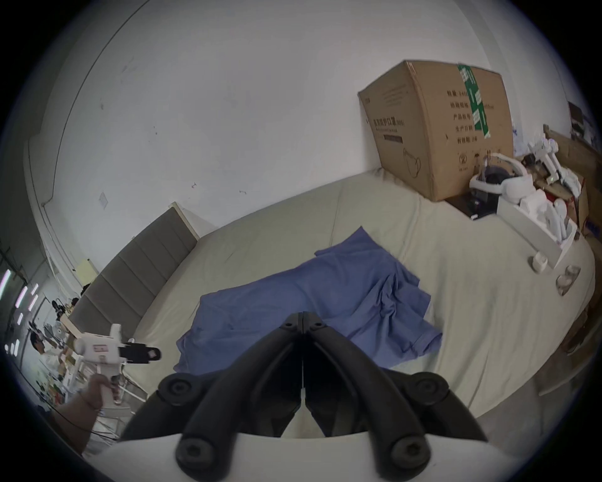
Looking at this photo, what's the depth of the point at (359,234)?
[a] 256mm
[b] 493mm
[b] 493mm
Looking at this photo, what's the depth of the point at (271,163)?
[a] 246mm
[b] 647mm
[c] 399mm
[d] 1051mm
[d] 1051mm
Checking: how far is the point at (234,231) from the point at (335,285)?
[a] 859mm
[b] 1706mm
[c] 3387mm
[a] 859mm
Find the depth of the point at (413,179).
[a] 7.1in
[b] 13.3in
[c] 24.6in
[c] 24.6in
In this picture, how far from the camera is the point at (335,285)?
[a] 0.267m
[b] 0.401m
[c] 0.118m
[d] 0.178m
[b] 0.401m
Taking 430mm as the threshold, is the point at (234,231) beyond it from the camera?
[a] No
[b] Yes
[b] Yes
